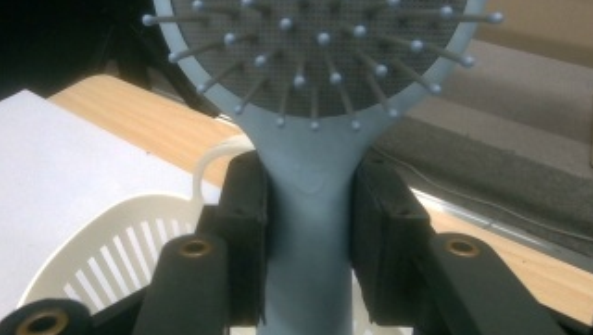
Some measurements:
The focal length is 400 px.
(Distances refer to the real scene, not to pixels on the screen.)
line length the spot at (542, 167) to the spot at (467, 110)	36.8 cm
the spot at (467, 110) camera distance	169.5 cm
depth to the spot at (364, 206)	8.7 cm
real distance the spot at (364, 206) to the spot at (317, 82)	2.8 cm
